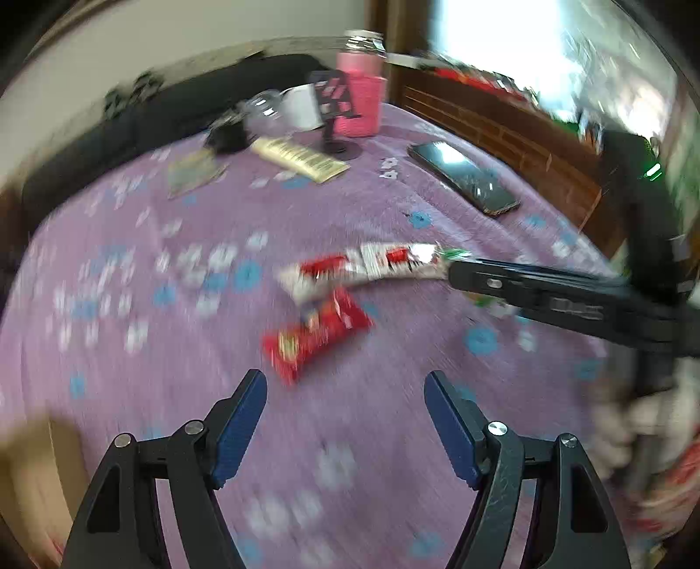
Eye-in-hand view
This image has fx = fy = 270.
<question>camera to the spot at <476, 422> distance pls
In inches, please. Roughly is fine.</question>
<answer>3 inches</answer>
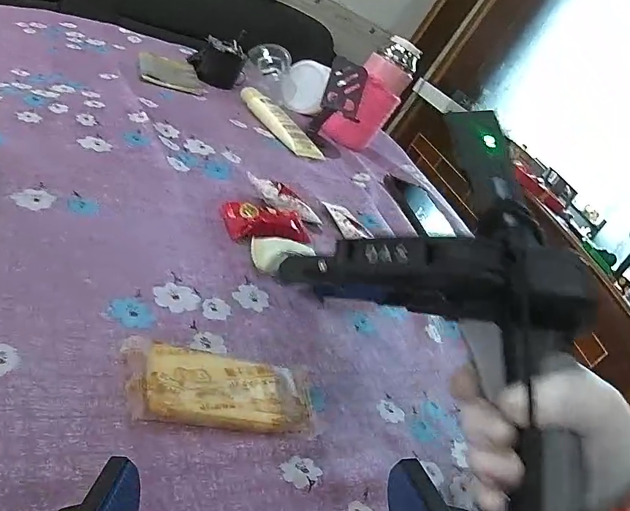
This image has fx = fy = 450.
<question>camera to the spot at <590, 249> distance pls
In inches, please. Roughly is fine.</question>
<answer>40 inches</answer>
